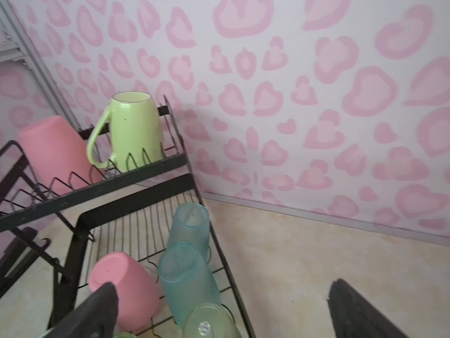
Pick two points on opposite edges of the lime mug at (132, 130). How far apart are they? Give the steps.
Real size ≈ 10.8 cm
Opposite edges: (89, 138), (161, 125)
Size in the image = √((161 - 89)² + (138 - 125)²) = 73 px
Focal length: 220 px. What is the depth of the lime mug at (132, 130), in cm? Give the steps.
Depth = focal length × real size / size in the image = 220 × 10.8 / 73 = 32.5 cm
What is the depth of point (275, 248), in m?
0.435
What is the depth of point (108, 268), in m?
0.317
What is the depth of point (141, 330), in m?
0.348
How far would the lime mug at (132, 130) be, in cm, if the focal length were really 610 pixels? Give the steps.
Depth = focal length × real size / size in the image = 610 × 10.8 / 73 = 90.2 cm
